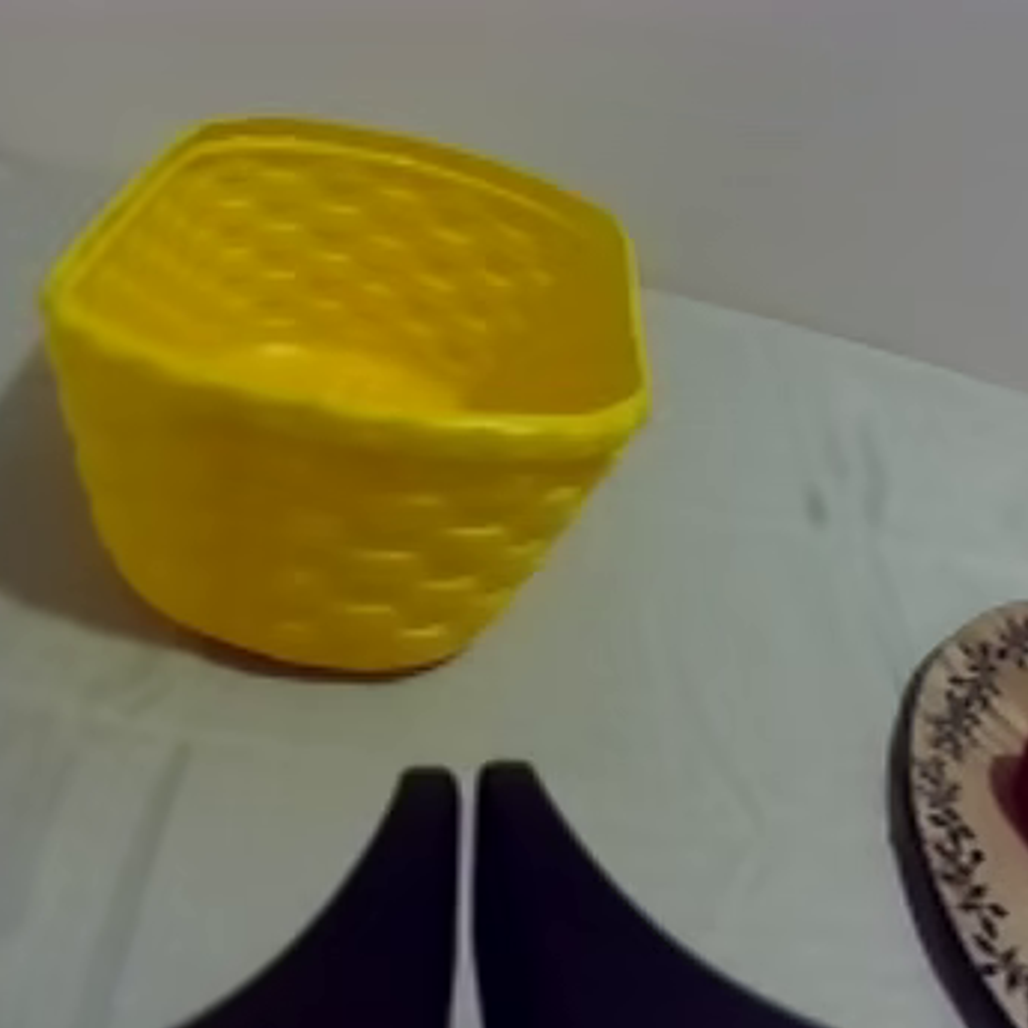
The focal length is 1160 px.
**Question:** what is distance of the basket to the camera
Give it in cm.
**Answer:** about 52.7cm

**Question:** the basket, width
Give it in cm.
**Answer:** about 17.5cm

